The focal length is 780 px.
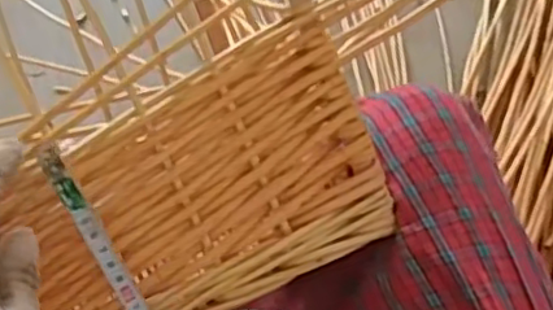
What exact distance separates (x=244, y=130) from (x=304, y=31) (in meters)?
0.073

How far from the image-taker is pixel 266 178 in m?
0.509

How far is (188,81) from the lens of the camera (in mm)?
490

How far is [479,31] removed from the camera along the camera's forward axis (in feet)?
3.745

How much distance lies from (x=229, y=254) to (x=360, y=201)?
0.097 meters

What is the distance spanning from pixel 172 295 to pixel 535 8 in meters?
0.810

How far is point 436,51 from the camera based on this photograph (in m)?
1.105

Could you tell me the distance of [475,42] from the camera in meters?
1.136

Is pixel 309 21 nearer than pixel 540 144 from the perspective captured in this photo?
Yes

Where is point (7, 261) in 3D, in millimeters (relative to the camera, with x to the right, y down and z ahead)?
(-144, 57, 405)

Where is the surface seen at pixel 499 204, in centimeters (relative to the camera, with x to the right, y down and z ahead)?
(15.0, 3.4, 53.4)

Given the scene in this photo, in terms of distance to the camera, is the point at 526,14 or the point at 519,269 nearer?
the point at 519,269

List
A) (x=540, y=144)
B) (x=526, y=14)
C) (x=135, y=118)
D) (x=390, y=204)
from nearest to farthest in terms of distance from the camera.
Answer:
(x=135, y=118), (x=390, y=204), (x=540, y=144), (x=526, y=14)

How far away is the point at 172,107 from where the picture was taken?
19.05 inches

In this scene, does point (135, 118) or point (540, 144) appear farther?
point (540, 144)

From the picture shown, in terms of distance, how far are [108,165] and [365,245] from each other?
182mm

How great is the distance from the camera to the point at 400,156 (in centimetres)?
53.7

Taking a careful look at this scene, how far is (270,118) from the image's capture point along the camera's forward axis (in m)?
0.508

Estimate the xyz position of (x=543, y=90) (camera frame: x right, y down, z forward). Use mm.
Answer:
(348, -84, 1050)

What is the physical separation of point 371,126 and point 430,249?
10.1cm

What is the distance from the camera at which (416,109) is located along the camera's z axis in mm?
554

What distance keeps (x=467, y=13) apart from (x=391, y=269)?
0.726 metres

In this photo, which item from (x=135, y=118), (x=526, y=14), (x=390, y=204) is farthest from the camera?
(x=526, y=14)
